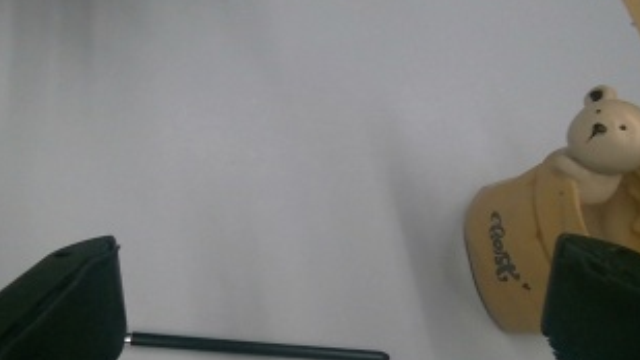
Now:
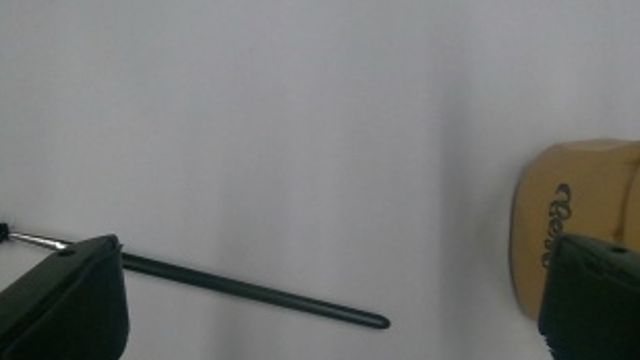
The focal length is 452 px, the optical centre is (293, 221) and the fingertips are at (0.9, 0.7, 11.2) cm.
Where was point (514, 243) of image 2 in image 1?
[475, 270]
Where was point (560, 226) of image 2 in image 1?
[500, 243]
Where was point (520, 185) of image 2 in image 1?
[466, 223]
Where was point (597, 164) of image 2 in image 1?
[511, 191]
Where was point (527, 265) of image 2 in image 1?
[490, 285]
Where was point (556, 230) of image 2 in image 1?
[499, 248]
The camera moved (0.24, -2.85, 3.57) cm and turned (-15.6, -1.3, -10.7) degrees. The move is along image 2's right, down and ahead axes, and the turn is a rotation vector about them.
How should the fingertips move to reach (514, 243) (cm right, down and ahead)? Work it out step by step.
Match in image 1: (475, 270)
Lens distortion: small
Corrected for the turn = (475, 270) rotated by (15.6, 1.3, 10.7) degrees = (486, 181)
Disparity in y = 181 - 243 = -62 px
Pixels from centre = 181 - 221 = -40 px
Depth = (focal length · move down - pixels from centre · move ahead) / disparity = (452 · (-2.85) - (-40) · 3.57) / (-62) = (-1288.2 - (-142.8)) / (-62) = -1145.4 / (-62) = 18.5 cm
Right of the camera = (x - centre x) · depth / focal length = (514 - 293) · 18.5 / 452 = 9.0 cm
Down from the camera = (y - centre y) · depth / focal length = (243 - 221) · 18.5 / 452 = 0.9 cm
From the fingertips = (right, down, depth) - fingertips = (9.0, 0.9, 18.5) - (0.9, 0.7, 11.2) = (8.1, 0.2, 7.3) cm
Between the fingers? no
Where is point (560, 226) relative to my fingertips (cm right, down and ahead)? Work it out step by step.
Match in image 1: (500, 243)
Lens distortion: small
Corrected for the turn = (500, 243) rotated by (15.6, 1.3, 10.7) degrees = (519, 159)
Disparity in y = 159 - 226 = -67 px
Pixels from centre = 159 - 221 = -62 px
Depth = (focal length · move down - pixels from centre · move ahead) / disparity = (452 · (-2.85) - (-62) · 3.57) / (-67) = (-1288.2 - (-221.34)) / (-67) = -1066.86 / (-67) = 15.9 cm
Right of the camera = (x - centre x) · depth / focal length = (560 - 293) · 15.9 / 452 = 9.4 cm
Down from the camera = (y - centre y) · depth / focal length = (226 - 221) · 15.9 / 452 = 0.2 cm
From the fingertips = (right, down, depth) - fingertips = (9.4, 0.2, 15.9) - (0.9, 0.7, 11.2) = (8.5, -0.5, 4.7) cm
Between the fingers? no
